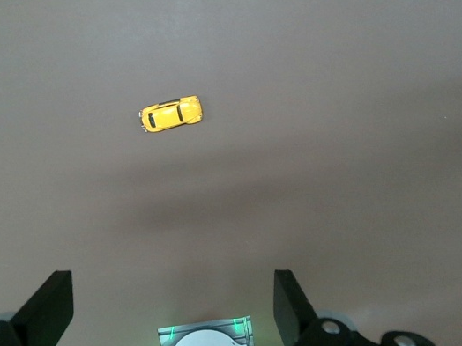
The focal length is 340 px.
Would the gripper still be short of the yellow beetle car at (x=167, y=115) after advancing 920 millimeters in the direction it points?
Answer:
no
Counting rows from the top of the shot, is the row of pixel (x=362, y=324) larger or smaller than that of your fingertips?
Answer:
The row number is larger for pixel (x=362, y=324).
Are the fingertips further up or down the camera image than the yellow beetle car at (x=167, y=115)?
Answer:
The fingertips are further down in the camera image.
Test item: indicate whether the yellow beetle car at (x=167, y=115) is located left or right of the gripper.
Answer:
Pretty sure it's left.
